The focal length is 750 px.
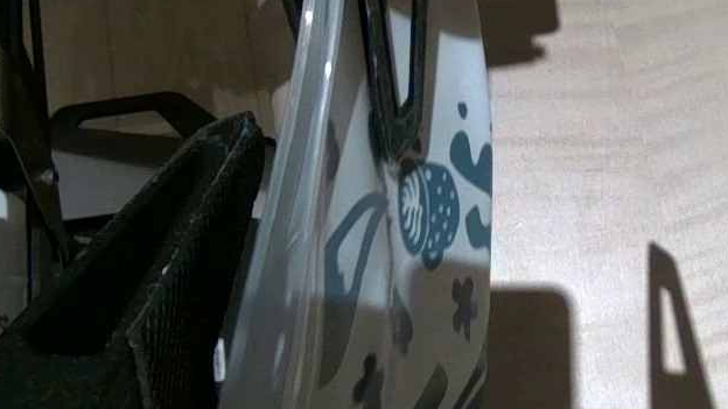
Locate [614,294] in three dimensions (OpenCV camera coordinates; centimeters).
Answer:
(8.5, 3.0, 24.7)

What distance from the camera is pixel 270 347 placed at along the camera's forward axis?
108 mm

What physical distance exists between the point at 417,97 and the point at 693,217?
0.141 meters

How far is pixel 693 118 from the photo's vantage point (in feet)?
0.830

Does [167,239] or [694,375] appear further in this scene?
[694,375]

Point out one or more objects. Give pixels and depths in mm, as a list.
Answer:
- bag (378, 308): 141 mm

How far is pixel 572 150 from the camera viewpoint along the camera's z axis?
258 mm

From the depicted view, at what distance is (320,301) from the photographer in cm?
11.8

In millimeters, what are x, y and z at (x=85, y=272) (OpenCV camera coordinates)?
(-29, 7, 86)

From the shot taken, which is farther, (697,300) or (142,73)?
(142,73)

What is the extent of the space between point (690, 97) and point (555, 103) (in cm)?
4.8

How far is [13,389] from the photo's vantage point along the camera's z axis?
0.244 feet

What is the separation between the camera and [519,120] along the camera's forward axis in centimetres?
26.3

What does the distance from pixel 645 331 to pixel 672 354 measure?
0.038 feet

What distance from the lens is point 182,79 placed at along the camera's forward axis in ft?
3.857

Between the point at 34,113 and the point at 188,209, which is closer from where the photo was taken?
the point at 188,209

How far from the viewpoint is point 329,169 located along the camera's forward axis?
119mm

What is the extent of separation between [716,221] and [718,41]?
0.067 m
